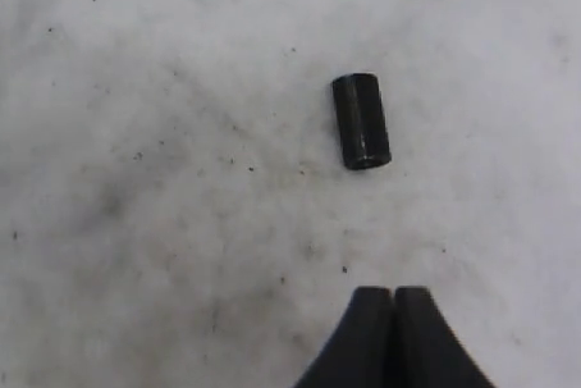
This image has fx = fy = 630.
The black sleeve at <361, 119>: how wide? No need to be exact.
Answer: The physical width of the black sleeve at <361, 119> comes out to 2 cm.
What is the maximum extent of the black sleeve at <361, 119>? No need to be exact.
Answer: Tip to tip, the black sleeve at <361, 119> measures about 3 cm.
